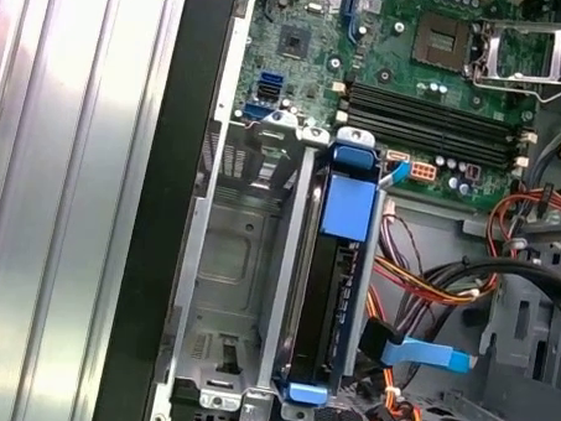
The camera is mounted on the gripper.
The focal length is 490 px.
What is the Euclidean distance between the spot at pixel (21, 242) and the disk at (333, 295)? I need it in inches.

Around 10 in.

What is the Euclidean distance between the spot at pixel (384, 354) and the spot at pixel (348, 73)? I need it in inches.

Around 9 in.

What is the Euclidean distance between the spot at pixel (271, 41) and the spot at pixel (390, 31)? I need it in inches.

Around 4 in.

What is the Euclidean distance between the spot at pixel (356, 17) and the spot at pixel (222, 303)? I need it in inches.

Around 9 in.

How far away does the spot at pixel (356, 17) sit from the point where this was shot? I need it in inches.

Around 15 in.

